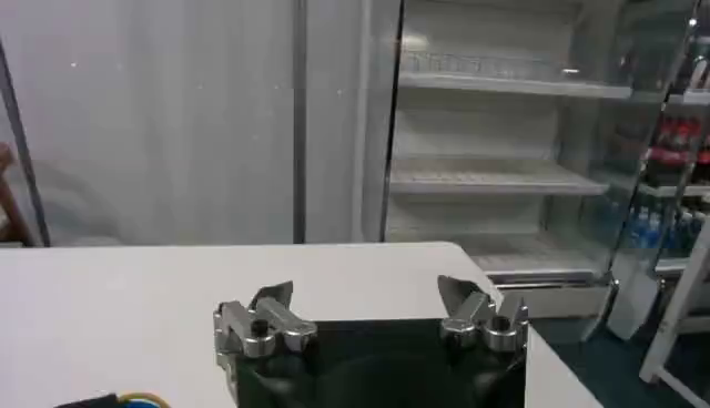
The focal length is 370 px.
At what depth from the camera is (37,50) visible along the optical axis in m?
1.55

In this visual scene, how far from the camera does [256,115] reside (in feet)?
5.79

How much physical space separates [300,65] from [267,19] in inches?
9.37

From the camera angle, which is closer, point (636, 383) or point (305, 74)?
point (636, 383)

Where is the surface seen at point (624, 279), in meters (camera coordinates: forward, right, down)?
(1.554, 1.131, 0.295)

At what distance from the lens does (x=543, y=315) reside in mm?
1434

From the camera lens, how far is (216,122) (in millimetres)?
1748

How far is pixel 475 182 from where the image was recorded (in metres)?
1.36

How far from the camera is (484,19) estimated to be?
1.55 m

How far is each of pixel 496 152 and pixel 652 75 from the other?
629mm

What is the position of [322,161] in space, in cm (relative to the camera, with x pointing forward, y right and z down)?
(188.0, -19.0, -25.3)

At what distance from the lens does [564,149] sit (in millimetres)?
1723

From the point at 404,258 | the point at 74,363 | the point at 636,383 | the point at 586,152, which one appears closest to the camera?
the point at 74,363

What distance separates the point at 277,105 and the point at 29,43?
1046 mm

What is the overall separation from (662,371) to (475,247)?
78.6 cm

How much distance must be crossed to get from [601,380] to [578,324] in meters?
0.21

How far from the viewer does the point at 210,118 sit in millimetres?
1739

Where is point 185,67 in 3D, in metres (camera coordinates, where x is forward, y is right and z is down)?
(1.654, -0.788, -0.652)

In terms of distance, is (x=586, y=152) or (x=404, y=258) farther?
(x=586, y=152)

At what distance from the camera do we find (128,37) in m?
1.58

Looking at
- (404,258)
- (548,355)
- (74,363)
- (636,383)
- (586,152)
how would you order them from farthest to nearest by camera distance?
(586,152) > (636,383) > (404,258) > (548,355) > (74,363)

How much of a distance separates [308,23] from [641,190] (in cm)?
158.3

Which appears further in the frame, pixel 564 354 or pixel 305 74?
pixel 305 74
